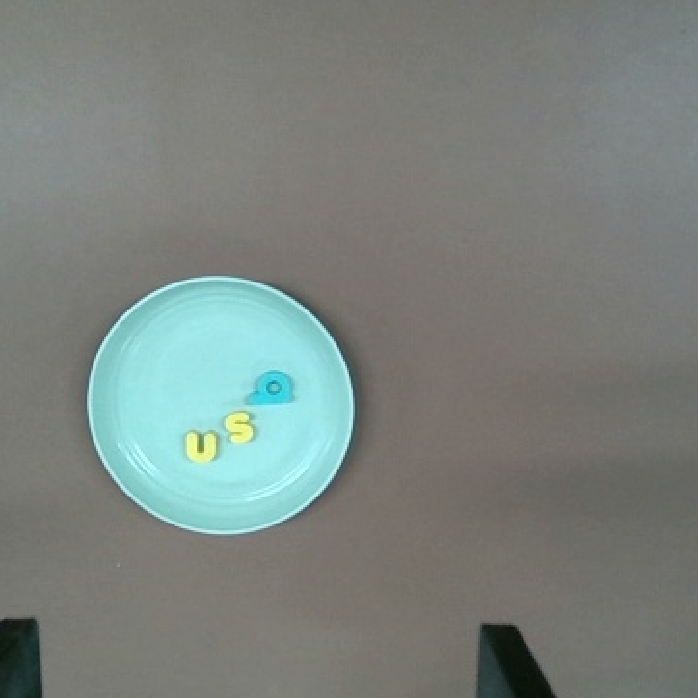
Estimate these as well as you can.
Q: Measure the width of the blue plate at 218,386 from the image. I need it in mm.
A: 198 millimeters
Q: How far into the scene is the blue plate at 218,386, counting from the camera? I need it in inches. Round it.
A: 23 inches
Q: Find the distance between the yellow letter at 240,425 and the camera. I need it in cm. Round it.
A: 57 centimeters
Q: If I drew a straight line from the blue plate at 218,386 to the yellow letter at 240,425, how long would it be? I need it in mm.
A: 34 millimeters
